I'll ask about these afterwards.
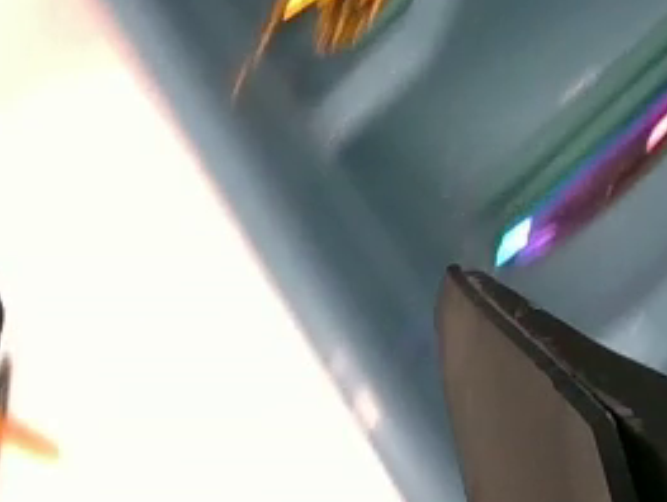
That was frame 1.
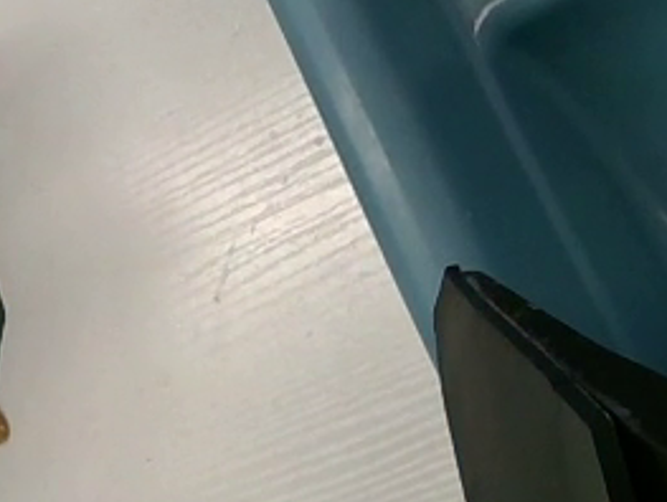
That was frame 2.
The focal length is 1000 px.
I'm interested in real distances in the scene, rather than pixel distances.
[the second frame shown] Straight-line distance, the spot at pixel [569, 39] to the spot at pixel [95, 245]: 19.2 cm.
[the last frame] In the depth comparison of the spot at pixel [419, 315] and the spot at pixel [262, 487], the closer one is the spot at pixel [419, 315].
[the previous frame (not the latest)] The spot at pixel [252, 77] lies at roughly 34.7 cm from the camera.
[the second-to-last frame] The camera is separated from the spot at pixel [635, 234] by 34.2 cm.
